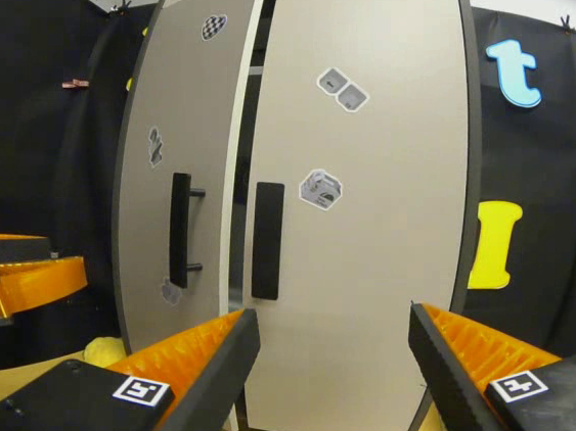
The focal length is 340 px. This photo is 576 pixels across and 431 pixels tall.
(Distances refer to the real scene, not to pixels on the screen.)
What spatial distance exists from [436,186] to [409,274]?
121 millimetres

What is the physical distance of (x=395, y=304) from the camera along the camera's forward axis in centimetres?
36.8

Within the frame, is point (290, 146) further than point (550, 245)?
No

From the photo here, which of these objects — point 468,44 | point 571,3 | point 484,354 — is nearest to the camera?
point 484,354

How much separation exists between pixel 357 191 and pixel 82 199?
97.5cm

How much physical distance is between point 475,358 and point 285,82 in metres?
0.397

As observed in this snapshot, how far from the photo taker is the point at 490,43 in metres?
0.782

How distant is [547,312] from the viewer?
799 millimetres

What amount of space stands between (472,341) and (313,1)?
19.01 inches

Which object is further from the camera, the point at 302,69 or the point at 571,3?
the point at 571,3

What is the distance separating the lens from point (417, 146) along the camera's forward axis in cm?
34.6

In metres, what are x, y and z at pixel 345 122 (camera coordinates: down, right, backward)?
(-0.126, 0.068, -0.370)

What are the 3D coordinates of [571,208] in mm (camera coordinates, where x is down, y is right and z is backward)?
(22, 883, -751)

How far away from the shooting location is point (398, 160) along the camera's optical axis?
0.354 meters

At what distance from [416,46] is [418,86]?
65 millimetres

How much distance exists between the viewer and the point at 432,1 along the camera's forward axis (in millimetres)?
319

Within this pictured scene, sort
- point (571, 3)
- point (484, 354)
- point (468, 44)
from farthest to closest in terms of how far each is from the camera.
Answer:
point (571, 3) > point (468, 44) > point (484, 354)

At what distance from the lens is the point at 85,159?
95.4cm

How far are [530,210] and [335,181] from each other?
0.793m

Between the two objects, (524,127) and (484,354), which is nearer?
(484,354)

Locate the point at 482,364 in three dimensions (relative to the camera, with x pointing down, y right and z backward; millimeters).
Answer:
(61, 61, -86)

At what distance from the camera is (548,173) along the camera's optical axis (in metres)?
0.767

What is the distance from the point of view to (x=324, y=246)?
38.8 centimetres
